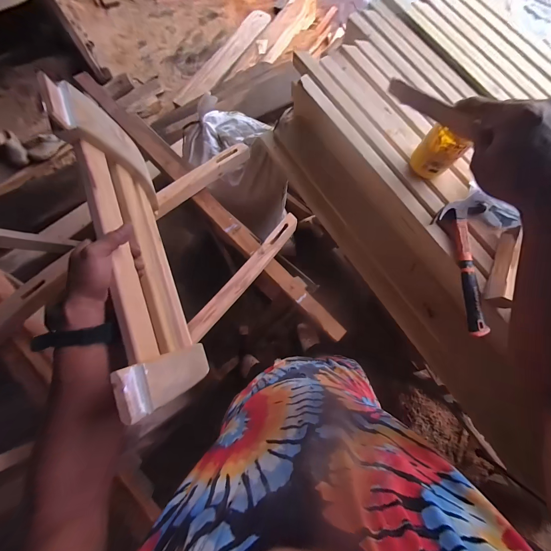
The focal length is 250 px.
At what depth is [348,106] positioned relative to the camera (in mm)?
703

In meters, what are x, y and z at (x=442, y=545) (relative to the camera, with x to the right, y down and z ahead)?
(0.116, 0.187, 0.171)

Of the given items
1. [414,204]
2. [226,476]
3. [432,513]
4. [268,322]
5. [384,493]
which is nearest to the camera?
[432,513]

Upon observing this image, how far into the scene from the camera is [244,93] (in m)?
1.49

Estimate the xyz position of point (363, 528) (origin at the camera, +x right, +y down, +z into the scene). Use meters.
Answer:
(0.068, 0.195, 0.190)

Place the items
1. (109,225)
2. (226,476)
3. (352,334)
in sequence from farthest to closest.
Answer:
1. (352,334)
2. (109,225)
3. (226,476)

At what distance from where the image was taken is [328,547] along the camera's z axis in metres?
0.19

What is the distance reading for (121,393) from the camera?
0.28 meters

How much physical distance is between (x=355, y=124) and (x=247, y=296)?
3.234ft

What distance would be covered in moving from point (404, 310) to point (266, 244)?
0.44m

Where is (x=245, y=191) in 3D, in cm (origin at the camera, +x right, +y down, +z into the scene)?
(-10.8, -30.3, 89.2)

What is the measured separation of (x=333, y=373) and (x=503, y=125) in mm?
499

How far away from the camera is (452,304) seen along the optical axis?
0.66m

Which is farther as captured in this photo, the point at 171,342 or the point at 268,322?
the point at 268,322

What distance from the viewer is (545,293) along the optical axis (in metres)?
0.27

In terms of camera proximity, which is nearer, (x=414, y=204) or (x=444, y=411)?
(x=414, y=204)

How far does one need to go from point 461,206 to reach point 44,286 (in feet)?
3.59

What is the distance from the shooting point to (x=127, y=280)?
37.0cm

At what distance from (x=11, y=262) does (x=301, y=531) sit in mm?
1612

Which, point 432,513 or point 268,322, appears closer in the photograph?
point 432,513

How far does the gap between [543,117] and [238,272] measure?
1.846ft

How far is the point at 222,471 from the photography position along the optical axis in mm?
303

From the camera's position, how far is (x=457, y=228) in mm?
596
